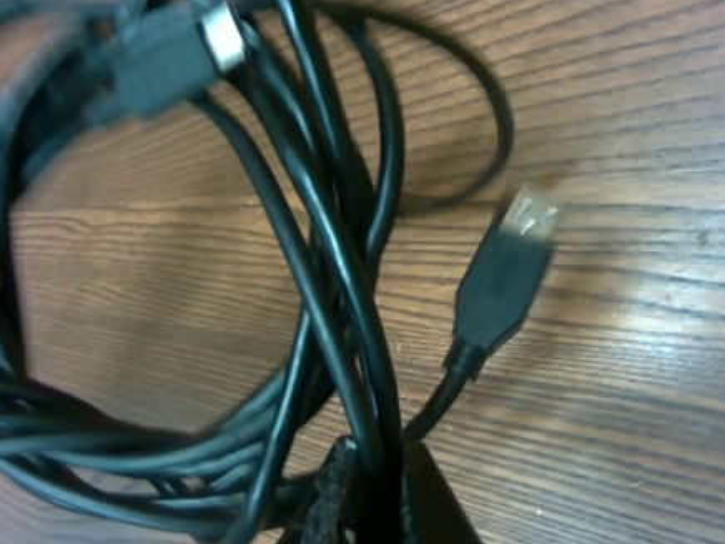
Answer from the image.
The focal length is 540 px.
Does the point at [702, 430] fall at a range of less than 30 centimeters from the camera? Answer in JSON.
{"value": true}
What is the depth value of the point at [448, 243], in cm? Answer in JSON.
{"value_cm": 21}
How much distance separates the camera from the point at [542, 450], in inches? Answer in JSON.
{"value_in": 7}
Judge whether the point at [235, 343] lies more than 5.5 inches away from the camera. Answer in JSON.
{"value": true}
